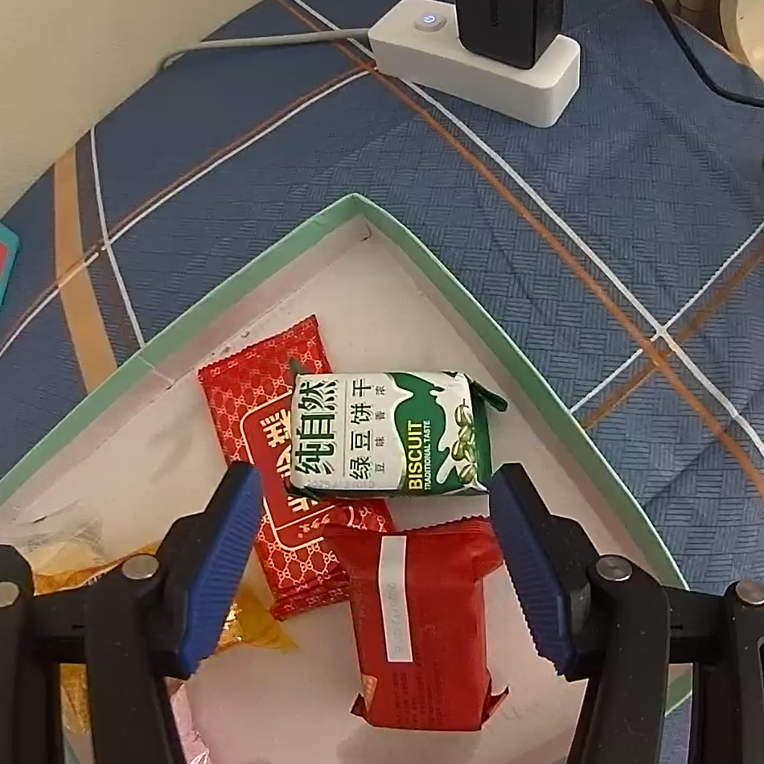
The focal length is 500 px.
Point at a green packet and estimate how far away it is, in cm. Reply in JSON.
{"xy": [363, 433], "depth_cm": 15.8}
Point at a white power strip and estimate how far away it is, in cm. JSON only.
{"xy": [417, 45], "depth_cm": 23.1}
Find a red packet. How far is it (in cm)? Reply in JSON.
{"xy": [417, 582], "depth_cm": 13.6}
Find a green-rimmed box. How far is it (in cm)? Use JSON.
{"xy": [136, 451], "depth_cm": 21.9}
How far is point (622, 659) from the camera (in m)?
0.051
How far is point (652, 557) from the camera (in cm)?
13.2
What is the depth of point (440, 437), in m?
0.153
